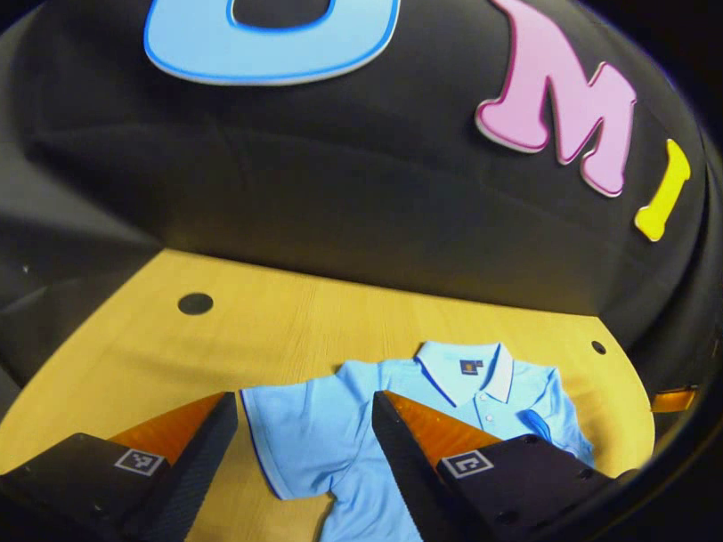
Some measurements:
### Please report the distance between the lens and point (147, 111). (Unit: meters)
Approx. 0.216 meters.

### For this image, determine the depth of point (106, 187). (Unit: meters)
Approx. 0.280 meters.

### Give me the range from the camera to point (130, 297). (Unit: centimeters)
Approx. 33.0 centimeters.

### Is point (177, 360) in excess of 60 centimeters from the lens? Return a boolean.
False

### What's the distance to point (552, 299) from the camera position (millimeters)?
Approx. 527 millimeters.

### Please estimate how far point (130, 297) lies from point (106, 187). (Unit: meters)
Approx. 0.200 meters.

